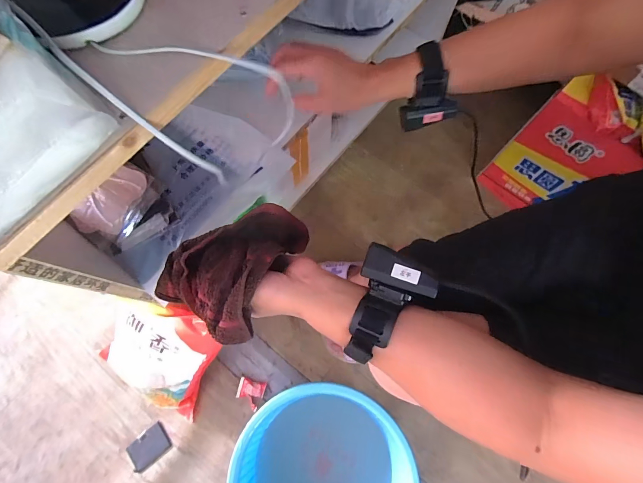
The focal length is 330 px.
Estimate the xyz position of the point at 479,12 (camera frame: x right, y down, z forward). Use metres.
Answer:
(0.381, -0.550, 0.790)

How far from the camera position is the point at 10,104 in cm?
19.3

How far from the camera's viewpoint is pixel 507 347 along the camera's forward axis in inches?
11.06

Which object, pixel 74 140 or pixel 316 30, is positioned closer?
pixel 74 140

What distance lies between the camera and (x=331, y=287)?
30.3 cm

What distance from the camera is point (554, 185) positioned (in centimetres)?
75.3

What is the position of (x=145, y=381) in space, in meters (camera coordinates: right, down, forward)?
(-0.370, 0.295, 0.691)

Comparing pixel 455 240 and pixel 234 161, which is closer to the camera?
pixel 455 240

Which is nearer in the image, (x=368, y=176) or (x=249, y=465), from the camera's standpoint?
(x=249, y=465)

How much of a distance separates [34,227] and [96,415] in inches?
29.87

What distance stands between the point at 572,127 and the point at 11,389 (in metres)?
1.38

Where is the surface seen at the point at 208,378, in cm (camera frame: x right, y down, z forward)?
(-27.3, 33.1, 79.2)

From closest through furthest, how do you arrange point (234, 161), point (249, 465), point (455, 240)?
1. point (455, 240)
2. point (234, 161)
3. point (249, 465)

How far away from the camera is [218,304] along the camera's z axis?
12.22 inches

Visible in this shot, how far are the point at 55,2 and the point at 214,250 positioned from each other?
0.24 m

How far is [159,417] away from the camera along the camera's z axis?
779 millimetres

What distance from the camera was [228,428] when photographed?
0.78 m

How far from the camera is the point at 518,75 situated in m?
0.36

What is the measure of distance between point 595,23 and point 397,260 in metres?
0.28

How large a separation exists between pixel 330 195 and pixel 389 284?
0.66m

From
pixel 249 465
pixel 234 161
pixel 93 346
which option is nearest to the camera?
pixel 234 161

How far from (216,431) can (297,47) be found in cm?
80.9

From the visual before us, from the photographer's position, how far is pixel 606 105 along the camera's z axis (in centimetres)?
58.4
